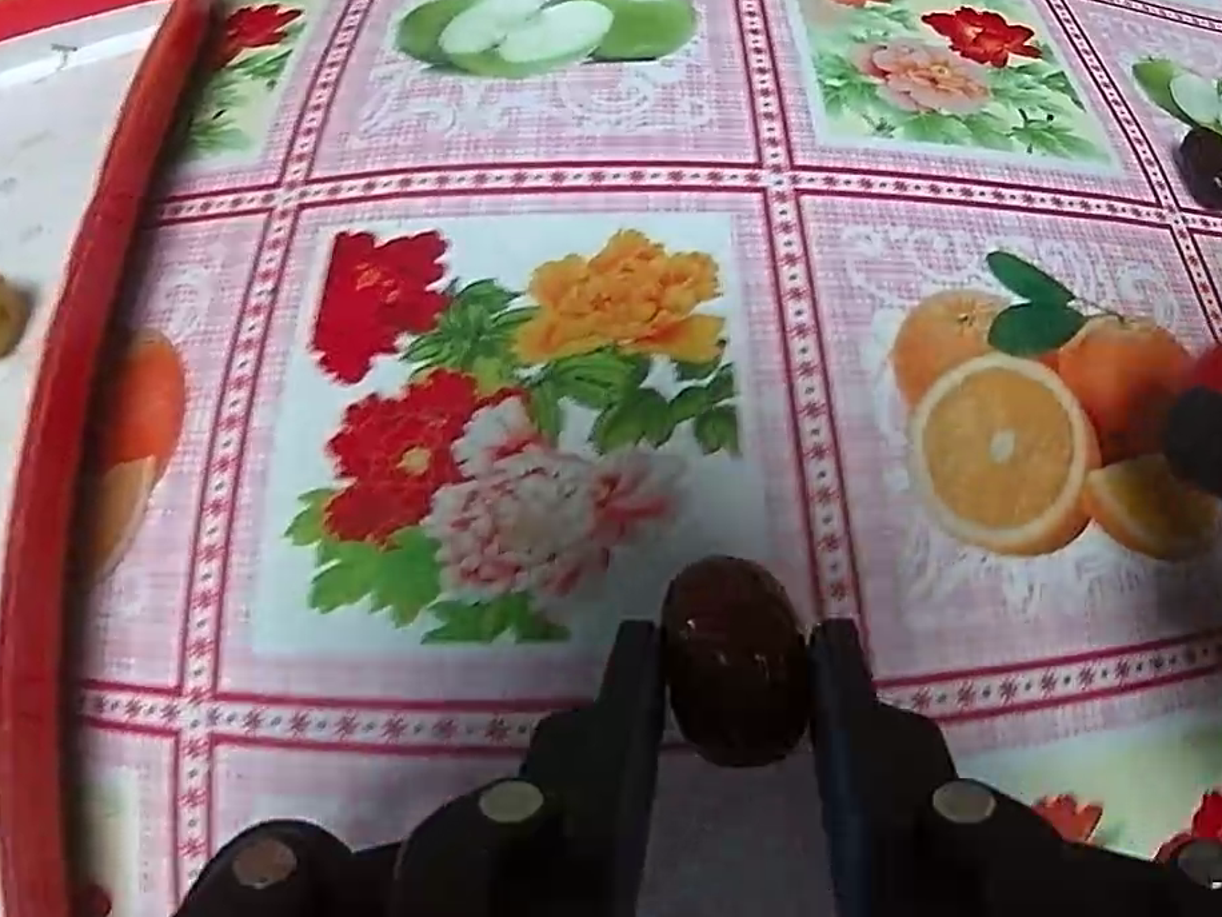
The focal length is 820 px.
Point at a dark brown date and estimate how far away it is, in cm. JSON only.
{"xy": [734, 678], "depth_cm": 11.1}
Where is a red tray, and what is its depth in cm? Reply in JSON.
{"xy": [78, 369], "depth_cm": 12.8}
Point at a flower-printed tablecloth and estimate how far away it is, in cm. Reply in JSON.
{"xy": [531, 142], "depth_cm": 18.8}
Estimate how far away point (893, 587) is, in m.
0.151
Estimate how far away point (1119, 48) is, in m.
0.251
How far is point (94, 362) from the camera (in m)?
0.136
